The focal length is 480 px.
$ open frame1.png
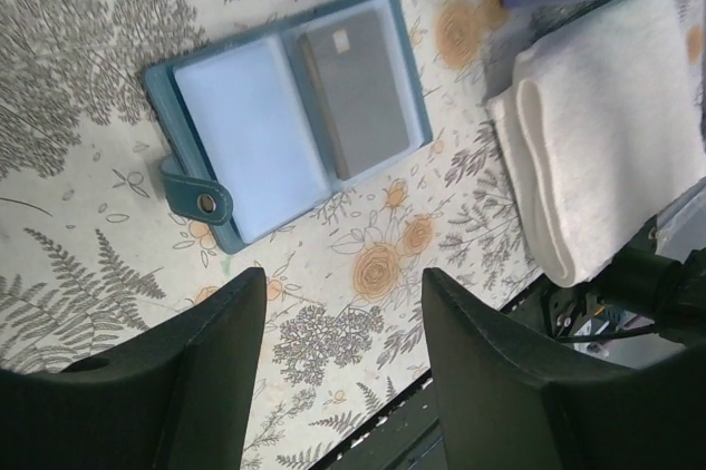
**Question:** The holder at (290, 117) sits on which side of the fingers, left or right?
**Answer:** Left.

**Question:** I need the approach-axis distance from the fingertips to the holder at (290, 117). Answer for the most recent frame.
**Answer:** About 4.8 in.

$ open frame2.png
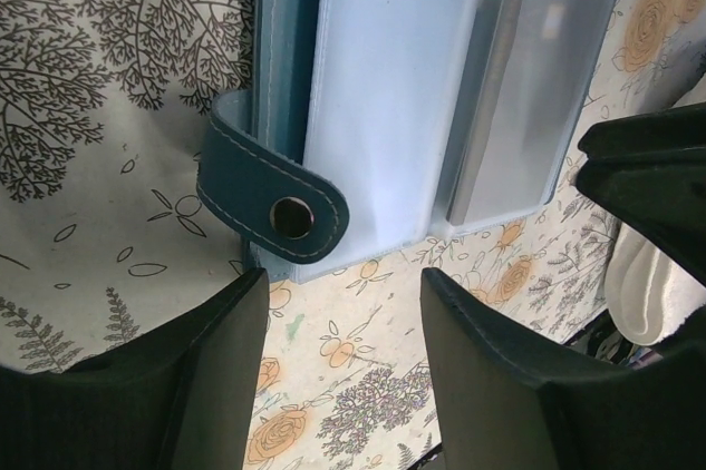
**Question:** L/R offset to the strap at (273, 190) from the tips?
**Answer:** Left 0.6 in.

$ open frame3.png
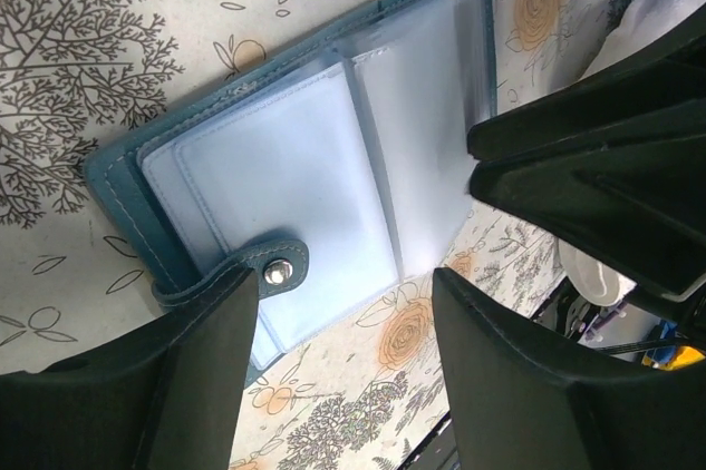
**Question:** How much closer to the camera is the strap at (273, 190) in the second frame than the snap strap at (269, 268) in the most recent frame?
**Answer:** 2.0 in.

